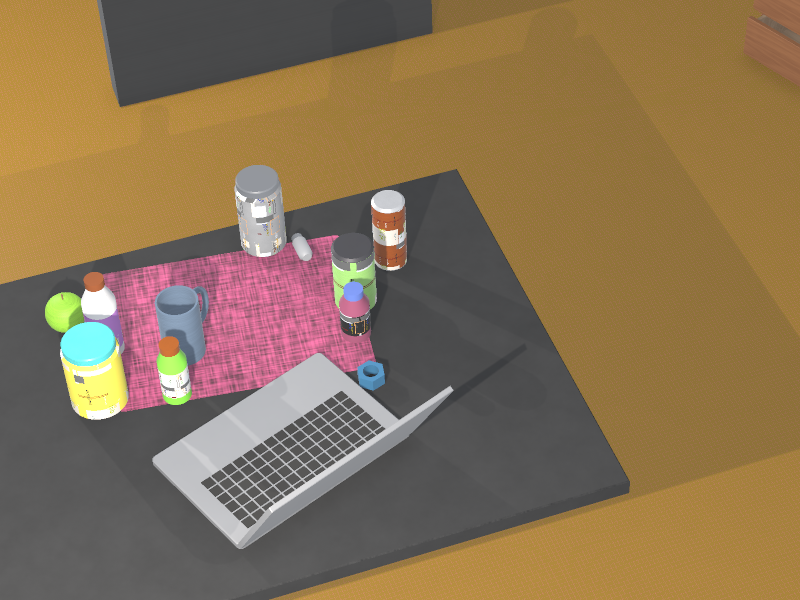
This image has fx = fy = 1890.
Q: Which has the larger distance to the camera, the laptop at (284, 448) or the spot at (371, 16)?
A: spot at (371, 16)
Q: dist the jar at (94, 370) to the bottle at (355, 313)? [feet]
A: 1.3
Q: What's the z-distance of the jar at (94, 370) from the camera? [feet]
A: 9.0
Q: distance from camera to the mug at (183, 318)? [feet]
A: 9.3
